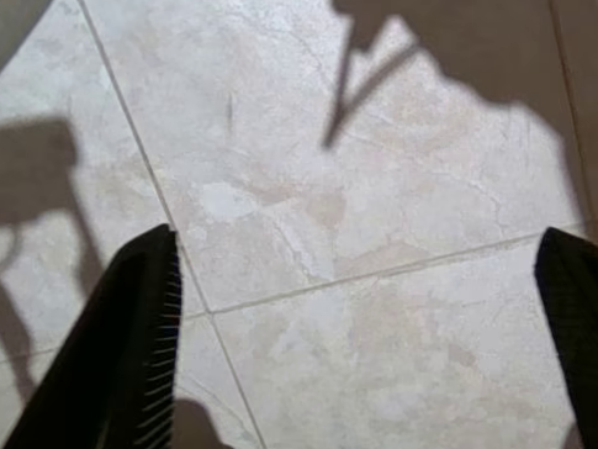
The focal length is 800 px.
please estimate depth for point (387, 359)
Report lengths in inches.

roughly 25 in

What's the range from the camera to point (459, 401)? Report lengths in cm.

roughly 65 cm

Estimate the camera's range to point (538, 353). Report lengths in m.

roughly 0.62 m

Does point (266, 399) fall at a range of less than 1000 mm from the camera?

yes

